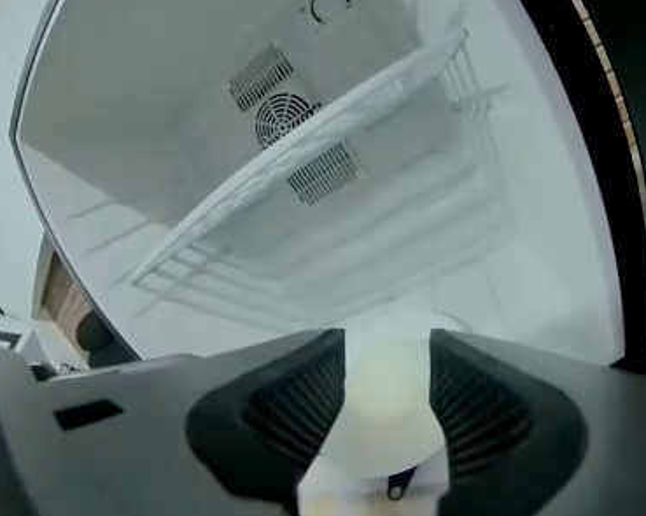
depth from camera for the surface at (368, 252)
(in mm)
352 mm.
depth from camera for the surface at (280, 182)
(in mm)
339 mm.
depth from camera for the surface at (338, 7)
(in mm)
210 mm.
depth from camera for the surface at (258, 294)
(in mm)
408 mm.
depth from camera for the surface at (354, 163)
(in mm)
298 mm.
depth from camera for the surface at (377, 277)
(in mm)
365 mm.
How far is the surface at (538, 62) from where the picture was taken? (in mm)
59 mm.
